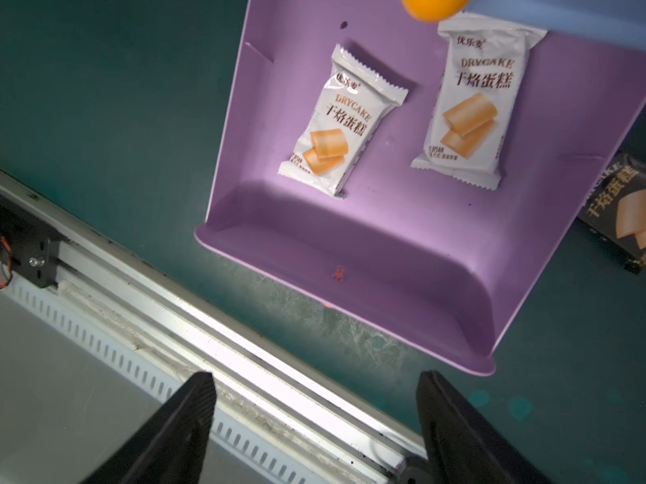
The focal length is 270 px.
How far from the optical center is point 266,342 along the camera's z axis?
259mm

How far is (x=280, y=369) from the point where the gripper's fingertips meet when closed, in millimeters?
179

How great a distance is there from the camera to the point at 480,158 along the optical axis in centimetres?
18.8

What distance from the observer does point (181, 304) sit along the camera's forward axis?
10.45 inches

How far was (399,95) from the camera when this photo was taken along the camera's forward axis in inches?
7.32

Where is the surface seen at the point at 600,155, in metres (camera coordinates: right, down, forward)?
(0.142, -0.041, 0.150)

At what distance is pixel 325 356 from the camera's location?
249 millimetres

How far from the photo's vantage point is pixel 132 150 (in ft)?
0.804

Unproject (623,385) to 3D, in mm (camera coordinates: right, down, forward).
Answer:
(207, 93, 205)

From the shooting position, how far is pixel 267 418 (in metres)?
0.271

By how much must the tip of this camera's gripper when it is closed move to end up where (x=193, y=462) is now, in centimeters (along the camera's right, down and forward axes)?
(-3.8, 1.3, -1.4)

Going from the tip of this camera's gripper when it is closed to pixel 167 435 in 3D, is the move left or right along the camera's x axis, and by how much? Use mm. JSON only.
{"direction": "left", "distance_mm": 38}

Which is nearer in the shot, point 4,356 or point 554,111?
point 554,111

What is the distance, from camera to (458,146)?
18.7 cm

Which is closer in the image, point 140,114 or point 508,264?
point 508,264

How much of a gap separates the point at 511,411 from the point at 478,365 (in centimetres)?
10.0

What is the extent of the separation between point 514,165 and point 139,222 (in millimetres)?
320

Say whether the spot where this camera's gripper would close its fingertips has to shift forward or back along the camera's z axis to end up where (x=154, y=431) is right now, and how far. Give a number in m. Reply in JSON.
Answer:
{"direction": "back", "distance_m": 0.030}

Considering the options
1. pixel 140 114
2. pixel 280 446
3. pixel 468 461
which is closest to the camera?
pixel 468 461

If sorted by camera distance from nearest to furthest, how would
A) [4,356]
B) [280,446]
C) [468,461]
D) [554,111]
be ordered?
1. [468,461]
2. [554,111]
3. [280,446]
4. [4,356]

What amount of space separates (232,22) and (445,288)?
0.825 ft

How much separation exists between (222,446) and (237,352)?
11.0 cm

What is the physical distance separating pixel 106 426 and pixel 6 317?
0.184 meters

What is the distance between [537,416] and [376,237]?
0.177m

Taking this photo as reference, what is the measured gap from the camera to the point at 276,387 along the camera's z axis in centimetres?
26.3

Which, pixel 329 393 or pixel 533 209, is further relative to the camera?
pixel 329 393

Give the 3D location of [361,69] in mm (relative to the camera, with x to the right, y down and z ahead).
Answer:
(24, -105, 179)
